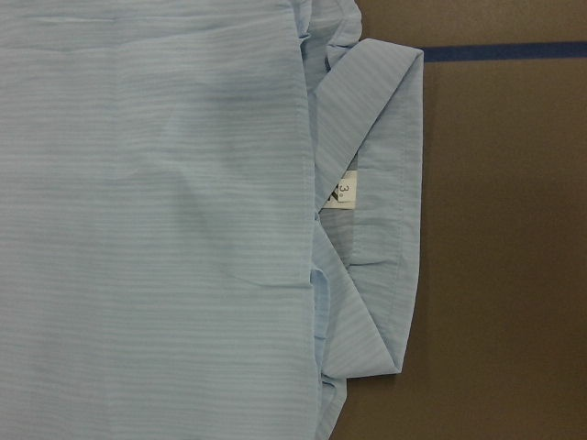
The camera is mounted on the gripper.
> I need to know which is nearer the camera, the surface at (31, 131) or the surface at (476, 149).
In the depth comparison of the surface at (31, 131) and the surface at (476, 149), the closer one is the surface at (476, 149).
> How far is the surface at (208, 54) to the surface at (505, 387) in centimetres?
The direct distance between the surface at (208, 54) and the surface at (505, 387) works out to 29.0 cm.
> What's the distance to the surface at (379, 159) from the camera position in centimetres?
From the lens, the surface at (379, 159) is about 27.3 cm away.
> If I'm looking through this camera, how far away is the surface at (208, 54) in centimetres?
The camera is separated from the surface at (208, 54) by 30.0 cm.
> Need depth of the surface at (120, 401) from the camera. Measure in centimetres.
The camera sees the surface at (120, 401) at a depth of 29.6 cm.
